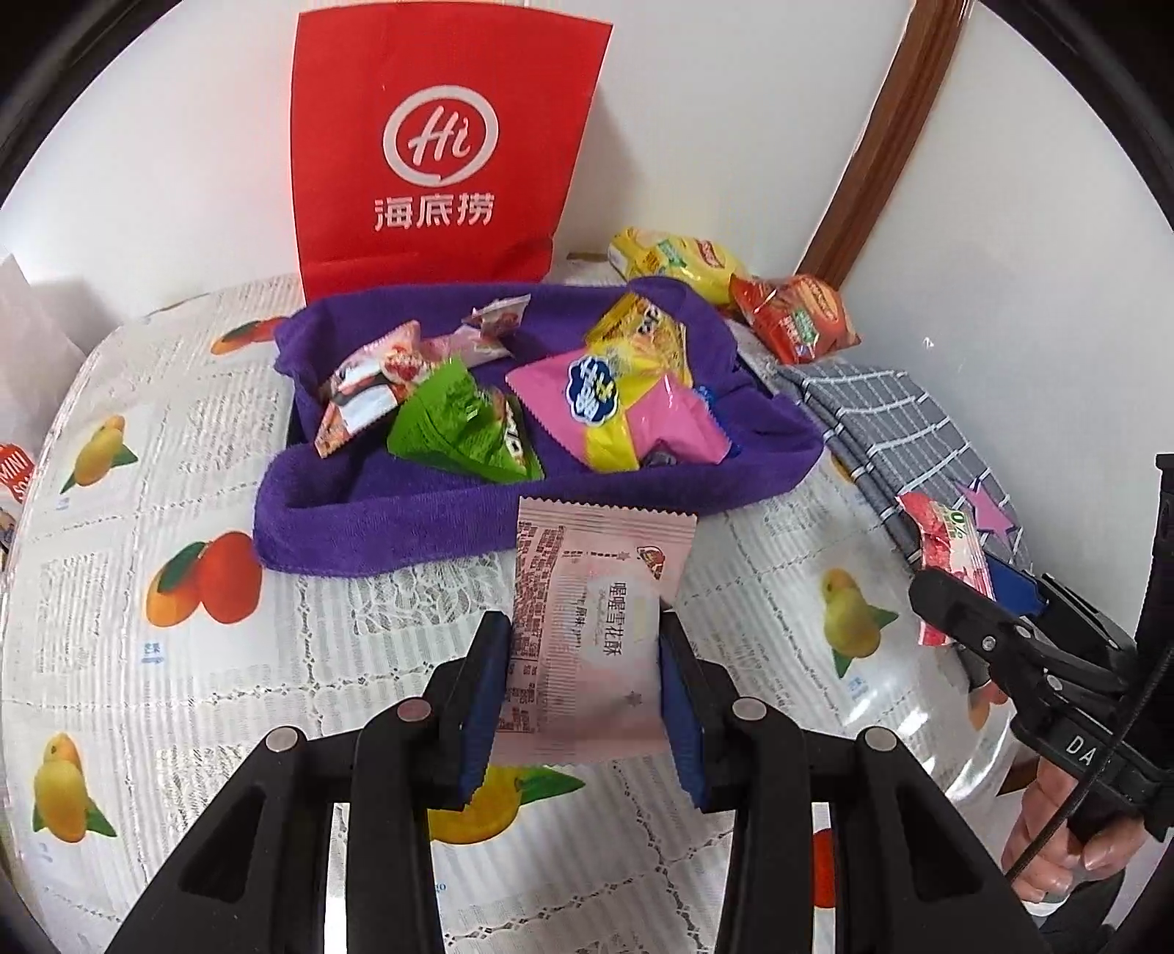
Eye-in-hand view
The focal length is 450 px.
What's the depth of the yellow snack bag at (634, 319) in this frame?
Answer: 304 mm
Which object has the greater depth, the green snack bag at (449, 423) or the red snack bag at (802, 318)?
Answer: The red snack bag
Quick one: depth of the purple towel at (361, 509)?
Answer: 181 mm
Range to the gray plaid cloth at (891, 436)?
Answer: 351 mm
